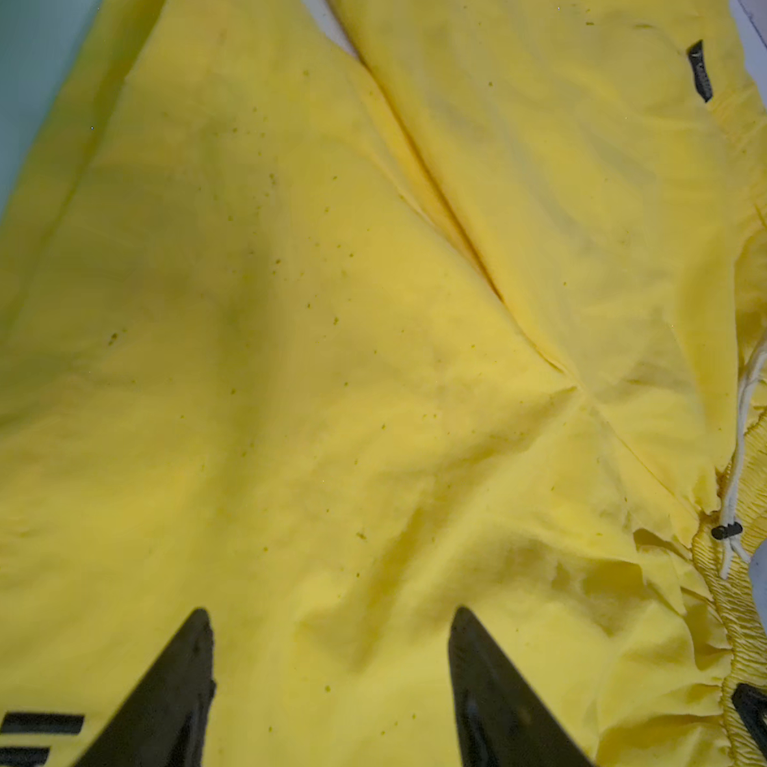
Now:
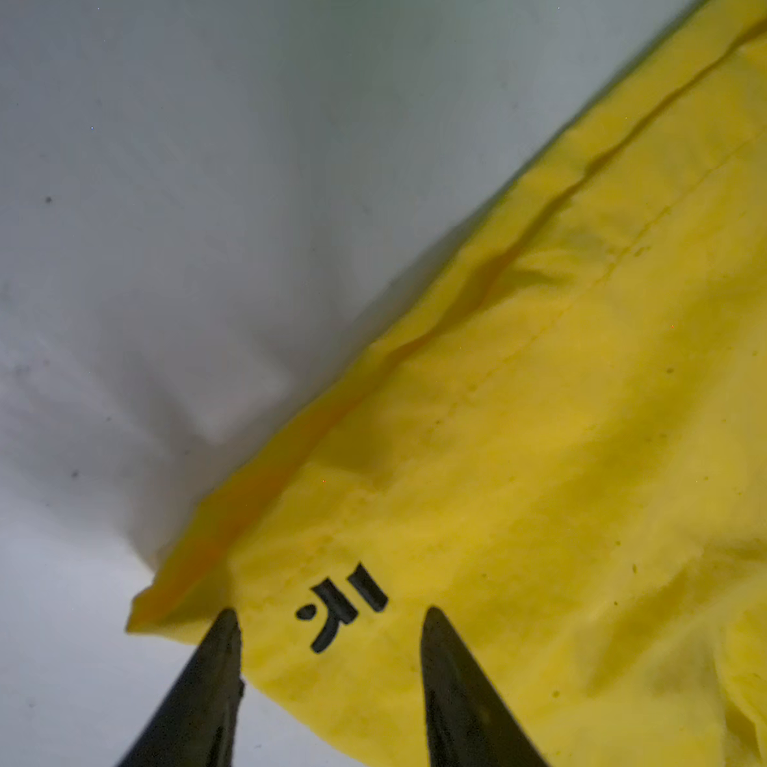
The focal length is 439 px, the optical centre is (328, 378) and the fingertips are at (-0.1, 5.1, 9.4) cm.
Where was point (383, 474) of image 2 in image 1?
out of view
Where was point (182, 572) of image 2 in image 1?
out of view
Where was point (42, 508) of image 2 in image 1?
out of view
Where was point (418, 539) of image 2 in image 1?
[78, 653]
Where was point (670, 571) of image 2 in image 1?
[404, 515]
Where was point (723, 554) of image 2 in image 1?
[455, 469]
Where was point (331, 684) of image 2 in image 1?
out of view
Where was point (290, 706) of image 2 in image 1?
out of view
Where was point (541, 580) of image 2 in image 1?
[228, 614]
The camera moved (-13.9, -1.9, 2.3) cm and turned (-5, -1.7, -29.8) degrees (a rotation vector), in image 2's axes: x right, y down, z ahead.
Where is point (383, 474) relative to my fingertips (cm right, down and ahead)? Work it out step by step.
Same point in image 1: out of view, so can't triangulate
Depth ≈ 11.5 cm
Right of the camera = (x - centre x) * depth / focal length = (383 - 328) * 11.5 / 439 = 1.4 cm
Down from the camera = (y - centre y) * depth / focal length = (474 - 378) * 11.5 / 439 = 2.5 cm
Offset = (right, down, depth) - fingertips = (1.4, 2.5, 11.5) - (-0.1, 5.1, 9.4) = (1.5, -2.6, 2.1) cm
If I closed now, would that point be between the fingertips? no
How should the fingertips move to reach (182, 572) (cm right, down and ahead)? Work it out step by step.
Same point in image 1: out of view, so can't triangulate
Depth ≈ 10.4 cm
Right of the camera ≈ -3.5 cm
Down from the camera ≈ 4.3 cm
Offset = (right, down, depth) - fingertips = (-3.5, 4.3, 10.4) - (-0.1, 5.1, 9.4) = (-3.4, -0.8, 1.0) cm
If I closed now, would that point be between the fingertips? maybe
